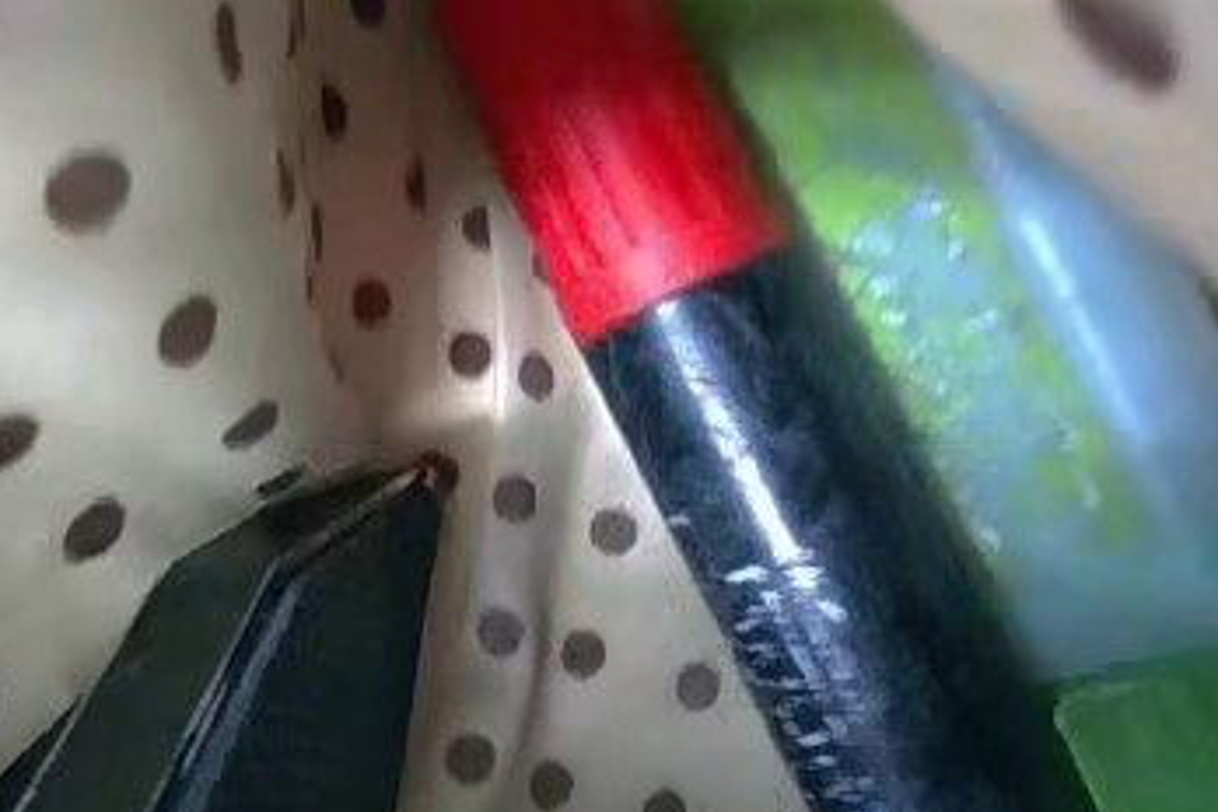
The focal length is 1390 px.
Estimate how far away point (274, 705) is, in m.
0.070
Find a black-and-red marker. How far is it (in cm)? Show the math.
Pixel: (831, 565)
Endpoints: (730, 635), (953, 525)
Apparent size = √((953 − 730)² + (635 − 525)²) = 249 px
True size ≈ 1.7 cm
Depth = focal length × true size / apparent size = 1390 × 1.7 / 249 = 9.5 cm
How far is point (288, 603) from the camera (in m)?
0.072
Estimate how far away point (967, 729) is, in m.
0.095
